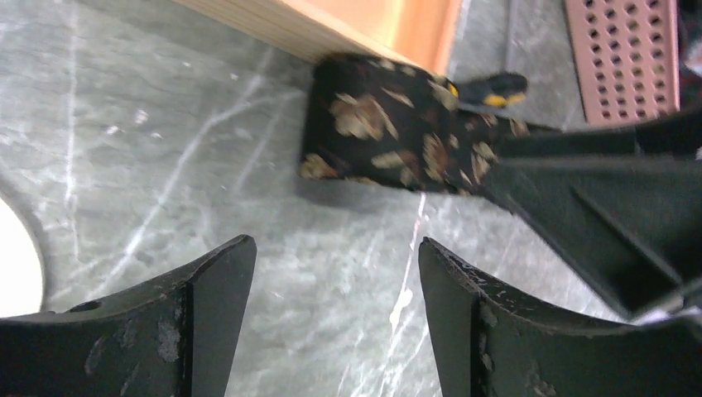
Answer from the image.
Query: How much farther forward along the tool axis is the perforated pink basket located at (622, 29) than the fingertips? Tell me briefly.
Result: 24.6 cm or so.
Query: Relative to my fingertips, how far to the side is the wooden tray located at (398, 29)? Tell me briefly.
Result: Probably 3.6 cm to the right.
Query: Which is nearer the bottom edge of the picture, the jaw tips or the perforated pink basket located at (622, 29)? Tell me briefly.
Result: The jaw tips are closer to the bottom edge than the perforated pink basket located at (622, 29).
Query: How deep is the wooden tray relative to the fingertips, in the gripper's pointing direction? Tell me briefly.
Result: Still 15.2 cm.
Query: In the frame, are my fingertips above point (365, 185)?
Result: No.
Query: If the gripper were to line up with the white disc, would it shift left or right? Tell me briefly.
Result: Going by the photo, left.
